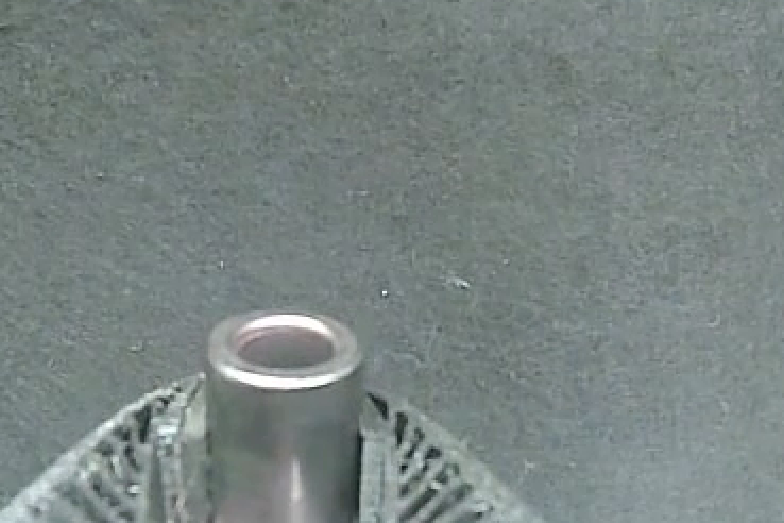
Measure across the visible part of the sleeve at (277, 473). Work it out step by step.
Physical size ≈ 1.9 cm
Edge pixels: (209, 473), (360, 473)
Size in the image = 360 − 209 = 151 px
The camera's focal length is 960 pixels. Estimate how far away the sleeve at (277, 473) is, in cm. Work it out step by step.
Depth = focal length × physical size ÷ size in the image = 960 × 1.9 ÷ 151 = 12.1 cm
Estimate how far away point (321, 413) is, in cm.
11.6
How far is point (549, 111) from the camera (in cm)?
24.7
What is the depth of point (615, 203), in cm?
24.6
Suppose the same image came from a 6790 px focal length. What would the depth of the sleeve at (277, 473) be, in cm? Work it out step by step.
Depth = focal length × physical size ÷ size in the image = 6790 × 1.9 ÷ 151 = 85.4 cm
